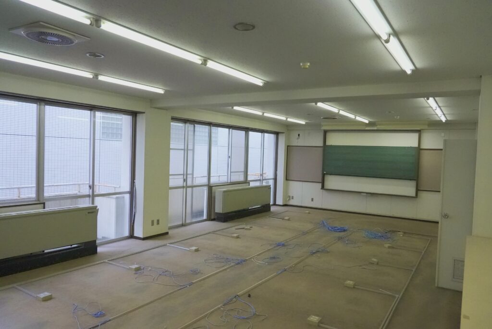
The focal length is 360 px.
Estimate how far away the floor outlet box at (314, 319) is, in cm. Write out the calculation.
Opposite edges: (307, 318), (320, 323)
Real span ≈ 14.2 cm
Apparent span = √((320 − 307)² + (323 − 318)²) = 14 px
Distance from the camera = focal length × real span / apparent span = 360 × 14.2 / 14 = 365.1 cm
